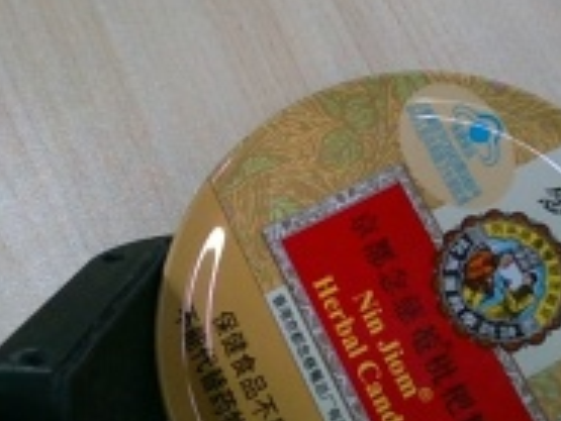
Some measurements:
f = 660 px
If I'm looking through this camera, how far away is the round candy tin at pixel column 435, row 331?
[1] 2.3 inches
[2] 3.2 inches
2
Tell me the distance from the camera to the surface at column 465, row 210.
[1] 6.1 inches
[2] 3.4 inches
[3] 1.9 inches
2
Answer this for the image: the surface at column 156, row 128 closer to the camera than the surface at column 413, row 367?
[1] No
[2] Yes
1
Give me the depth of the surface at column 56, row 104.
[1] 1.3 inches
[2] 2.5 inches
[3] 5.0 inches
3
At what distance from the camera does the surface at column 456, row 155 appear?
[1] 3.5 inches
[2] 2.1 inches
1
